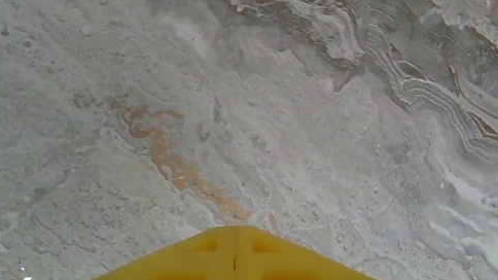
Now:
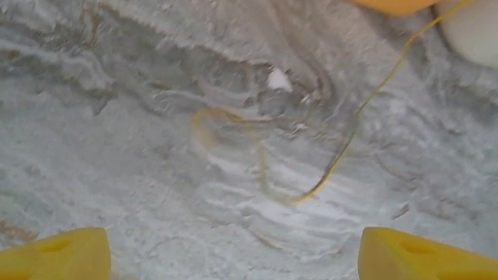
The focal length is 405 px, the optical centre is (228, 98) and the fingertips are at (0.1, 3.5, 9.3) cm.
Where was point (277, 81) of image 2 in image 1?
out of view
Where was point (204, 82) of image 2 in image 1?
[463, 77]
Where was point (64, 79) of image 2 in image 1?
[311, 39]
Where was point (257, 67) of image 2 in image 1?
out of view
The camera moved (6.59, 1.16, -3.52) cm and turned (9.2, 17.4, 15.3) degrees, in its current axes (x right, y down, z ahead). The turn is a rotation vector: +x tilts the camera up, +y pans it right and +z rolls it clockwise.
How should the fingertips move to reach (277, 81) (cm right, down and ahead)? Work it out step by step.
Same point in image 1: out of view, so can't triangulate
Estimated depth: about 29.4 cm
Right of the camera = (x - centre x) * depth / focal length = (277 - 228) * 29.4 / 405 = 3.6 cm
Down from the camera = (y - centre y) * depth / focal length = (81 - 98) * 29.4 / 405 = -1.2 cm
From the fingertips = (right, down, depth) - fingertips = (3.6, -1.2, 29.4) - (0.1, 3.5, 9.3) = (3.5, -4.7, 20.1) cm
Between the fingers? no
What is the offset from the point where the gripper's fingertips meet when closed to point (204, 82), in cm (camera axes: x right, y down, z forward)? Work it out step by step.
Same point in image 1: (463, 77)
Lens distortion: small
Without the rotation = (463, 77) rotated by (-9.2, -17.4, -15.3) degrees = (316, 102)
Parallax in x = 316 - 204 = 112 px
Pixels from centre = 316 - 228 = 88 px
Depth = (focal length * move right - pixels from centre * move ahead) / parallax = (405 * 6.59 - 88 * (-3.52)) / 112 = (2668.95 - (-309.76)) / 112 = 2978.71 / 112 = 26.6 cm
Right of the camera = (x - centre x) * depth / focal length = (204 - 228) * 26.6 / 405 = -1.6 cm
Down from the camera = (y - centre y) * depth / focal length = (82 - 98) * 26.6 / 405 = -1.1 cm
From the fingertips = (right, down, depth) - fingertips = (-1.6, -1.1, 26.6) - (0.1, 3.5, 9.3) = (-1.7, -4.6, 17.3) cm
Between the fingers? no
